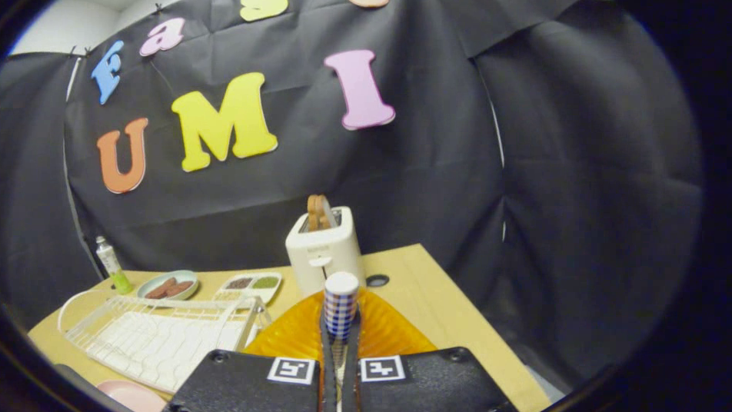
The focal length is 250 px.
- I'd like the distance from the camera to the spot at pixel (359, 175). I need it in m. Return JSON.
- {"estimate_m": 0.749}
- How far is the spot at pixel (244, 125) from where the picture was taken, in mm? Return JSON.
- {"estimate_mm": 655}
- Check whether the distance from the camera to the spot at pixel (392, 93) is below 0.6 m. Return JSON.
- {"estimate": false}
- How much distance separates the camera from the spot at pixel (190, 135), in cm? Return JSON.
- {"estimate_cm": 62.1}
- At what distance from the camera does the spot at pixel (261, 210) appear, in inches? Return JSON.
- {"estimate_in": 27.8}
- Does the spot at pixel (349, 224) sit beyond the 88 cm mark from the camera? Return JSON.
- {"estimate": false}
